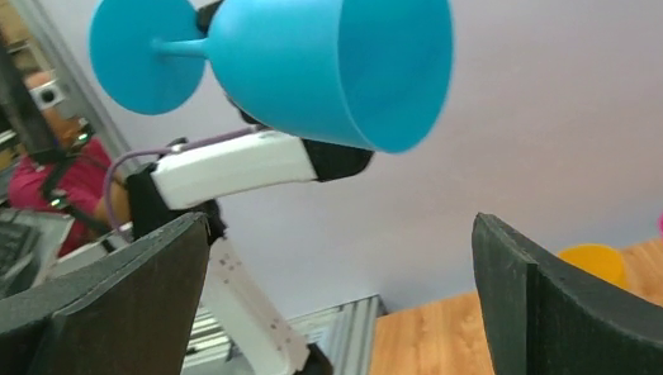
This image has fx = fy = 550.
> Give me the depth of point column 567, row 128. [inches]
32.4
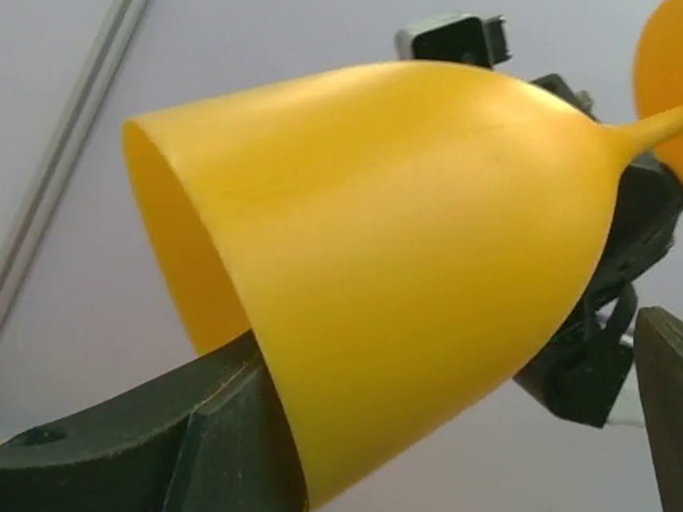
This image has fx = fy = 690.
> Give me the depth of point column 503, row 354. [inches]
5.2
